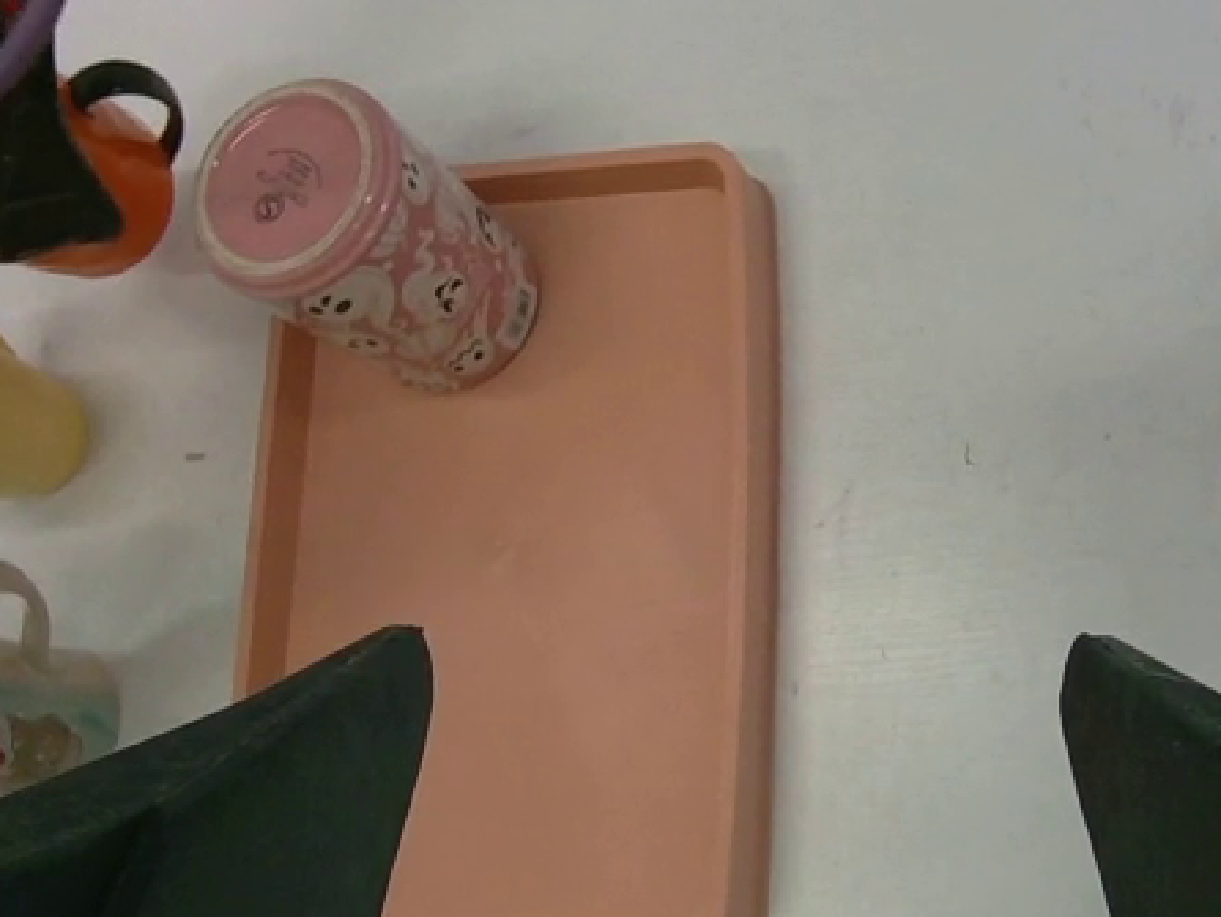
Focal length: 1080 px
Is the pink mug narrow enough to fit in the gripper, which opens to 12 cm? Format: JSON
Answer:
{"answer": true}
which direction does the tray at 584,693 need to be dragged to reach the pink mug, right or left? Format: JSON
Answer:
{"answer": "left"}
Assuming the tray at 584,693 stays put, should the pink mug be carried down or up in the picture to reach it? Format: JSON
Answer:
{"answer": "down"}
